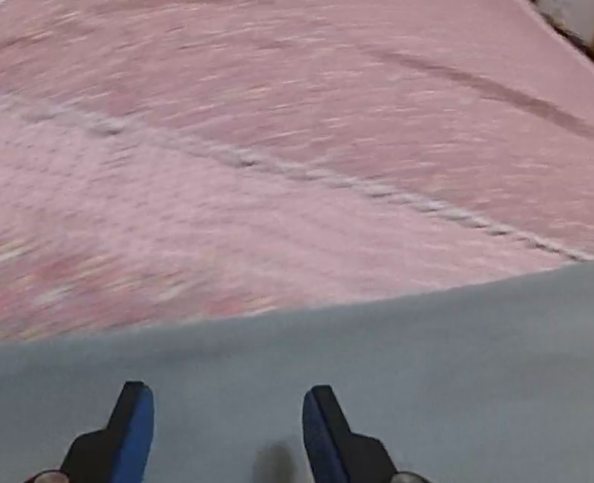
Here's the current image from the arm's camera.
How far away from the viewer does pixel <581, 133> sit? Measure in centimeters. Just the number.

46.8

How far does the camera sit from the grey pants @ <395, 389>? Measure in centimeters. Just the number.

16.8

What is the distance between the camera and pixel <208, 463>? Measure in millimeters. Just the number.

133

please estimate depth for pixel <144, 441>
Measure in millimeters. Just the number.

100

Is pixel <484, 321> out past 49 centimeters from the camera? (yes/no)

No.

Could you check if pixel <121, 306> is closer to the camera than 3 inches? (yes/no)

No.

